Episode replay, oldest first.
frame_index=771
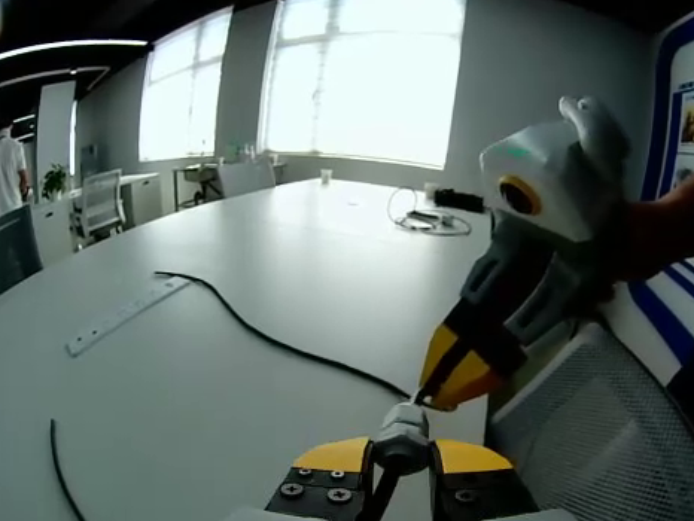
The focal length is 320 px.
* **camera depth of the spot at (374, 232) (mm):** 963
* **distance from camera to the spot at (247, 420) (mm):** 293
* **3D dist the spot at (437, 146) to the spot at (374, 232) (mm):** 1758
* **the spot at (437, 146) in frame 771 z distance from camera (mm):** 2370
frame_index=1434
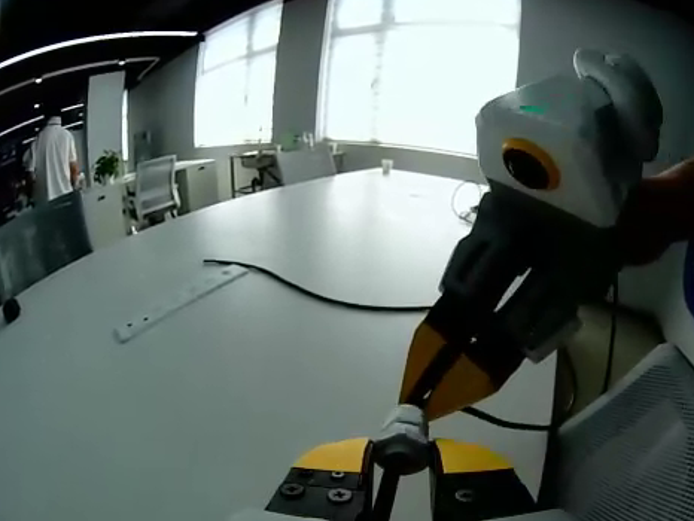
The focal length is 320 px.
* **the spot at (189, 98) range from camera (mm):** 4226
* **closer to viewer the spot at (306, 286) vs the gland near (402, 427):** gland near (402, 427)
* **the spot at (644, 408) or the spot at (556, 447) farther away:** spot at (556, 447)
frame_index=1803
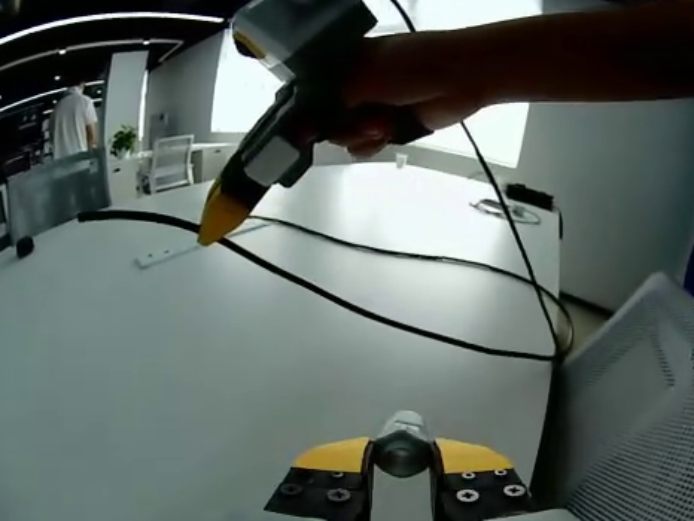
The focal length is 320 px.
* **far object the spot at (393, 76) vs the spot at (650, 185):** spot at (650, 185)
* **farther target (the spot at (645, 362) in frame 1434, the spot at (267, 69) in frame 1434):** spot at (267, 69) in frame 1434
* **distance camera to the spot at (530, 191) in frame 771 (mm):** 134
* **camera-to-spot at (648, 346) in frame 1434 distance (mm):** 1431
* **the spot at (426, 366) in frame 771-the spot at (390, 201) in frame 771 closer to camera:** spot at (426, 366) in frame 771
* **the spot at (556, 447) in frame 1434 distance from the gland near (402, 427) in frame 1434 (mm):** 272
